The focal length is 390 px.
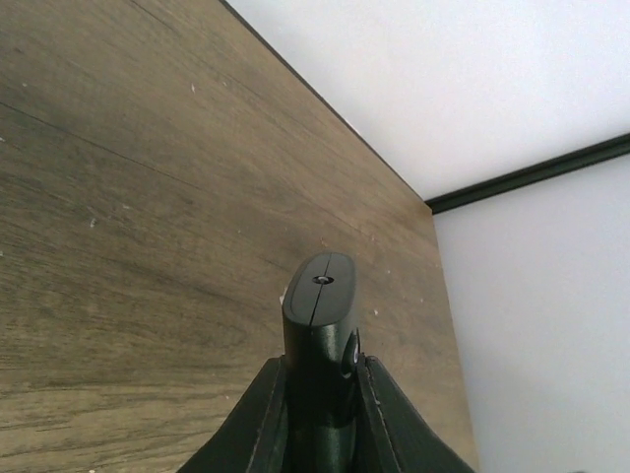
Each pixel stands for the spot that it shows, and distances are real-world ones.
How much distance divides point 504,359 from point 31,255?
2.407 feet

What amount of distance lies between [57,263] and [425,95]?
528 mm

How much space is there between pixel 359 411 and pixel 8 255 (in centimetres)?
19.1

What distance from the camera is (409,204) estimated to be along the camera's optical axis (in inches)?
28.05

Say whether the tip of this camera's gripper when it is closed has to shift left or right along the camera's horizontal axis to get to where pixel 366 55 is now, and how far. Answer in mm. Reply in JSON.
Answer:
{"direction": "right", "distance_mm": 62}

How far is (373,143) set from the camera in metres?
0.67

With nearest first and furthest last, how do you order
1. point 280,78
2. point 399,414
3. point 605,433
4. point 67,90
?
point 399,414 → point 67,90 → point 280,78 → point 605,433

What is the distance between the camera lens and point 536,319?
0.69 m

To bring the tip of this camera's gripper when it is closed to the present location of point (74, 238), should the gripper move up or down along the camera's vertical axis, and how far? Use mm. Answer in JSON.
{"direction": "up", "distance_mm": 35}

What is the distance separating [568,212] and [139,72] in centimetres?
75.0

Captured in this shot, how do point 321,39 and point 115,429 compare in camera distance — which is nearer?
point 115,429

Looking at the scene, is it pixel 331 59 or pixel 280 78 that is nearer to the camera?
pixel 280 78

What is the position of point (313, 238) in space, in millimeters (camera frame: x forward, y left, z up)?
(407, 6, 1)

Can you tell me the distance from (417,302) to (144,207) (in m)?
0.47

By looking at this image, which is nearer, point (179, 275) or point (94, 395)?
point (94, 395)

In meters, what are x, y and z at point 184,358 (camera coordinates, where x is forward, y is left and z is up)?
(0.241, 0.084, -0.074)

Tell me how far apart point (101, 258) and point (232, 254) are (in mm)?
103

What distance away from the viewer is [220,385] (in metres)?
0.26

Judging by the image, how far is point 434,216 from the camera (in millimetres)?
875

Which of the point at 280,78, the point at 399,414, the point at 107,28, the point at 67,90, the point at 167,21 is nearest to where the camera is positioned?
the point at 399,414

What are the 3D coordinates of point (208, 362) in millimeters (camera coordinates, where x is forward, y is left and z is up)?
(255, 73, -81)

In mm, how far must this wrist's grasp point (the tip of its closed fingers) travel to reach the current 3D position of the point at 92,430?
157

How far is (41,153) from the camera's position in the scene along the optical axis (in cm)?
20.4

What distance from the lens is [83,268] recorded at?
0.673 ft

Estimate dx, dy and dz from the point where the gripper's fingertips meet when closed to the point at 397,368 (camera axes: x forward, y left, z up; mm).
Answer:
(390, -98, -127)

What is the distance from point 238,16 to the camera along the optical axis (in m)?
0.42

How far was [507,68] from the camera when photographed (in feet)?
1.75
